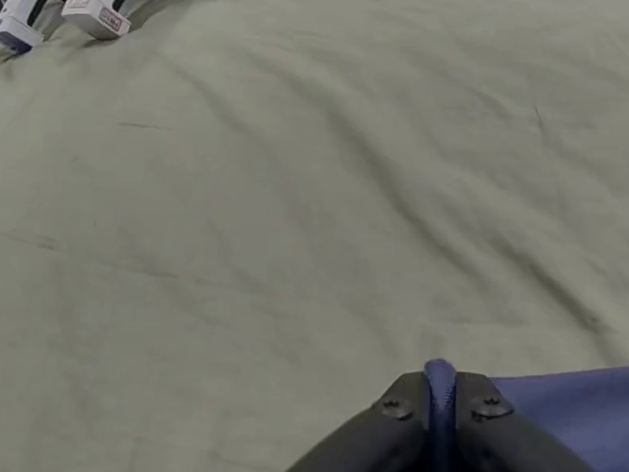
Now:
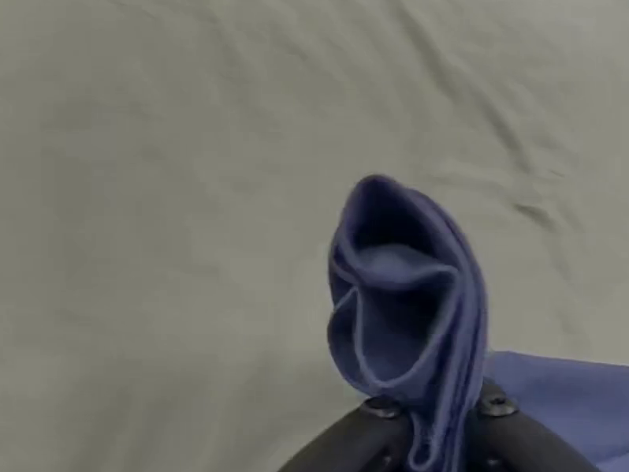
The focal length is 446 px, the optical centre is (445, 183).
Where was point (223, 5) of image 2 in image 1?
[60, 229]
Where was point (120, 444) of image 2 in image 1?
out of view
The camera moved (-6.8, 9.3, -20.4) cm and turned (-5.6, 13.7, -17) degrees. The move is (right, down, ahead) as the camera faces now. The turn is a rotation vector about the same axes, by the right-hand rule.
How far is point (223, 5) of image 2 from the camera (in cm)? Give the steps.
Same point in image 1: (60, 229)
Lens distortion: too large to triangulate
Depth ≈ 34.2 cm
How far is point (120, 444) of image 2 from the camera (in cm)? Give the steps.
Same point in image 1: out of view, so can't triangulate
Depth ≈ 15.3 cm
